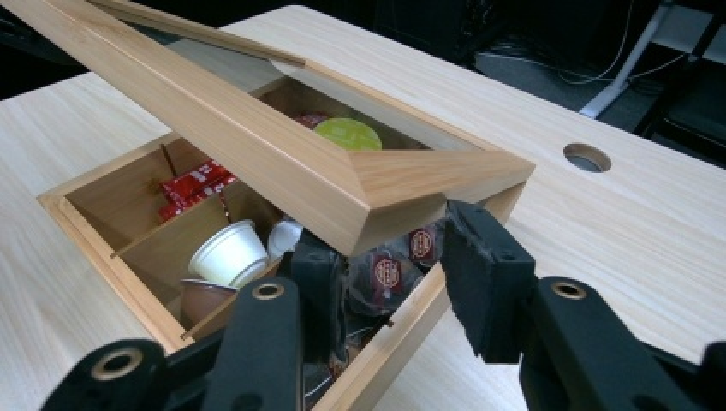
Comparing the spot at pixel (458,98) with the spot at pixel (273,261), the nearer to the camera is the spot at pixel (273,261).
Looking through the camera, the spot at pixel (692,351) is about 25.9 centimetres away.
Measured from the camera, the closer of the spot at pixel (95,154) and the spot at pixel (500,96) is the spot at pixel (95,154).
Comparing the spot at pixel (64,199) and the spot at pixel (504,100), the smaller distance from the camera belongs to the spot at pixel (64,199).
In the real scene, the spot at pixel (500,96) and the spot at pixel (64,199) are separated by 46.8 centimetres, point to point.
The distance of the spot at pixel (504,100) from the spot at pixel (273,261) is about 37.6 centimetres.
